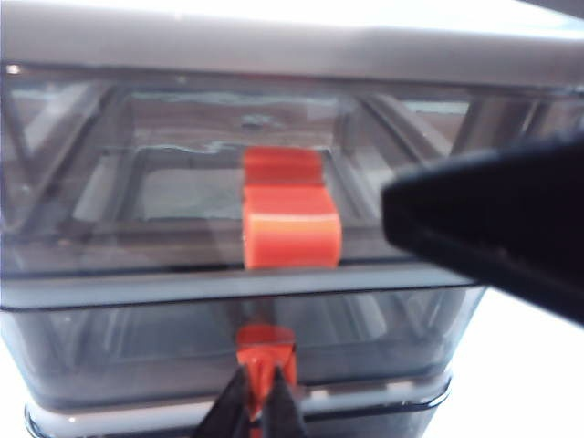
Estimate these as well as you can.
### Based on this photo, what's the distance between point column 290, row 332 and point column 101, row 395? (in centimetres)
approximately 5.8 cm

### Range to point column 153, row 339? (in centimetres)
approximately 10.5 cm

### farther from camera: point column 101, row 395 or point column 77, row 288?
point column 101, row 395

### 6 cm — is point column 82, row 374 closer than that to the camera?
no

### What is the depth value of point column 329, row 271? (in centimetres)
approximately 9.8 cm

